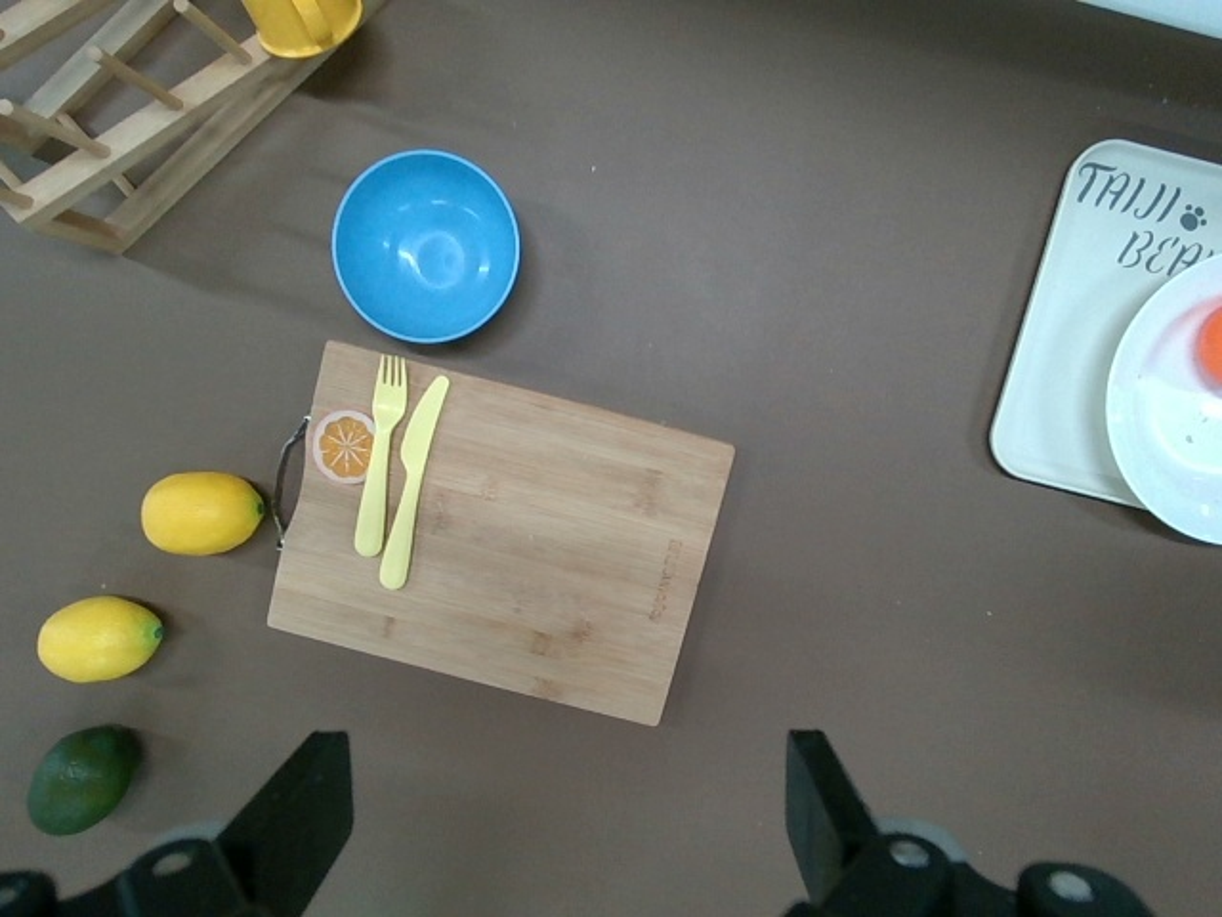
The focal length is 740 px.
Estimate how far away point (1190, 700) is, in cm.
60.4
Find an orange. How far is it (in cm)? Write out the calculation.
Pixel: (346, 430)
Edges: (338, 482), (347, 410)
Span in pixels = √((347 - 338)² + (482 - 410)²) = 73 px
True span ≈ 5.7 cm
Depth = focal length · true span / span in pixels = 740 · 5.7 / 73 = 57.8 cm
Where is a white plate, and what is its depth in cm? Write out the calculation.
Pixel: (1165, 409)
Edges: (1163, 285), (1163, 520)
Span in pixels = 520 - 285 = 235 px
True span ≈ 18.4 cm
Depth = focal length · true span / span in pixels = 740 · 18.4 / 235 = 57.9 cm
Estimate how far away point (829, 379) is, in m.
0.585
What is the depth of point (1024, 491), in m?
0.591
